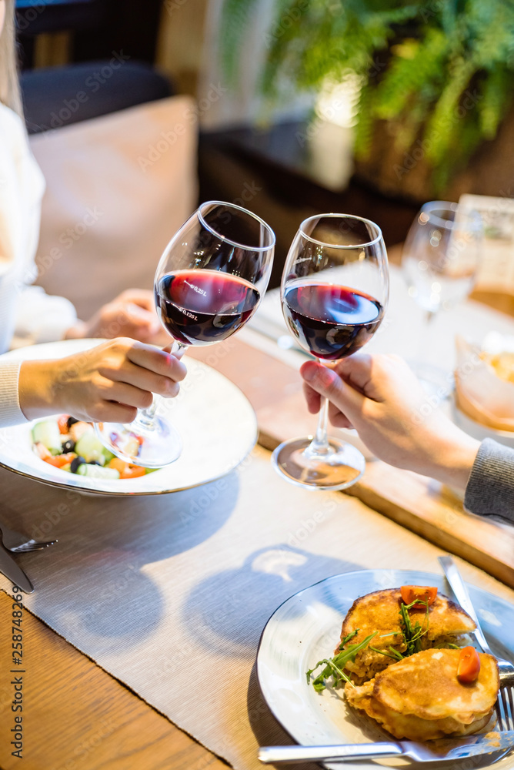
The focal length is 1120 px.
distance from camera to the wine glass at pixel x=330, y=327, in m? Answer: About 0.852 m.
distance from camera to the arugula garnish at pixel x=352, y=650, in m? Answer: About 0.771 m.
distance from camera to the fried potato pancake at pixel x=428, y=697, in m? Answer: About 0.735 m.
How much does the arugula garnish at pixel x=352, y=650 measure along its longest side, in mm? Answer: About 94 mm.
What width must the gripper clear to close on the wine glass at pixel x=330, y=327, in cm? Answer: About 6.8 cm.
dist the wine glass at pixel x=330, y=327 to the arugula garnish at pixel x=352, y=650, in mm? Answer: About 240 mm.
